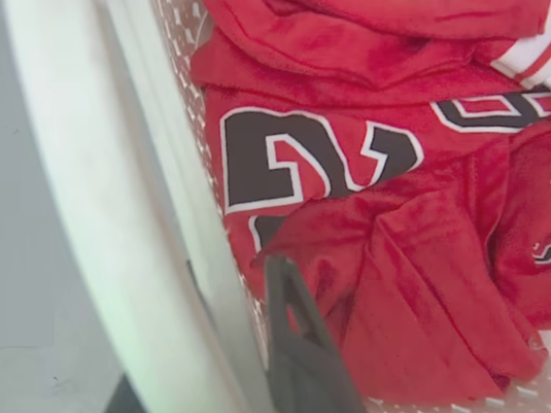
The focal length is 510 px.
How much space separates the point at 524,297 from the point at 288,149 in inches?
4.46

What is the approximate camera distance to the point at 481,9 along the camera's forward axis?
20.4 centimetres

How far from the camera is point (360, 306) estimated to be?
0.699 feet

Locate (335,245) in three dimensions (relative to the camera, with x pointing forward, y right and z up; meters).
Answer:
(0.222, 0.026, -0.017)

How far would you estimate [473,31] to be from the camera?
206 mm

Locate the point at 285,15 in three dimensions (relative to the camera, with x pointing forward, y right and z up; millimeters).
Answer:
(212, 4, 77)

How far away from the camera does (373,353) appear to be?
0.681 feet

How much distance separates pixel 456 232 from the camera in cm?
21.4

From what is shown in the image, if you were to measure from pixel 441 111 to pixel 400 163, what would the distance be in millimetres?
29

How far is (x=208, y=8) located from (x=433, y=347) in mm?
165

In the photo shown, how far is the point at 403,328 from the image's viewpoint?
206 mm

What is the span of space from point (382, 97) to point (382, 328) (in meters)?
0.097

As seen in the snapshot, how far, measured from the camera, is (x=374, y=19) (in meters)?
0.210

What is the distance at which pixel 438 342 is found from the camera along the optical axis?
0.661 ft

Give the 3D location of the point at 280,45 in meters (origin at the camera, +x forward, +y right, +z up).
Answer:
(0.206, 0.002, 0.064)

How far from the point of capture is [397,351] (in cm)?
20.5

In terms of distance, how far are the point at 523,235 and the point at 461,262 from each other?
0.086 ft

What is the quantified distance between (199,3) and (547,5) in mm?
139
